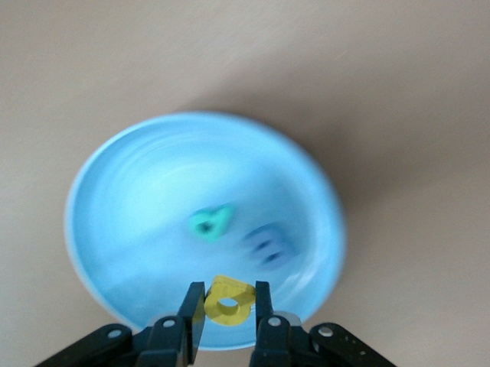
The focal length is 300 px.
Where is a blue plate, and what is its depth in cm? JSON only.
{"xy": [178, 171], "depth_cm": 21.3}
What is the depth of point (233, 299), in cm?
14.9
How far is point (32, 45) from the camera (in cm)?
19.4
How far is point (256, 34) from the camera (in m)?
0.186
